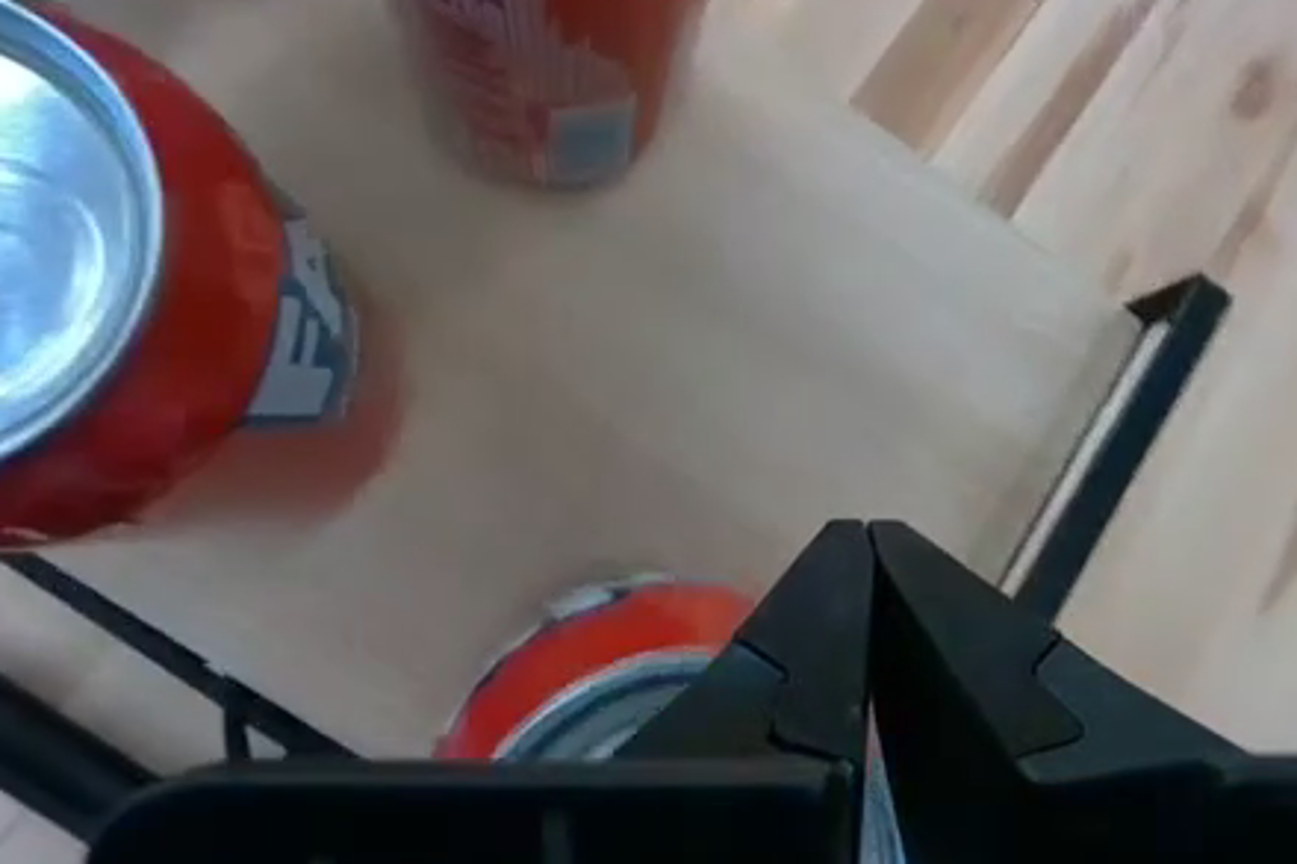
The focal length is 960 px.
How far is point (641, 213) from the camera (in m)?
0.24
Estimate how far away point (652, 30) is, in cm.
16.4
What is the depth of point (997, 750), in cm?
6.1
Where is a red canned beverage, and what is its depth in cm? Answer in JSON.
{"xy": [101, 319], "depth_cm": 10.0}
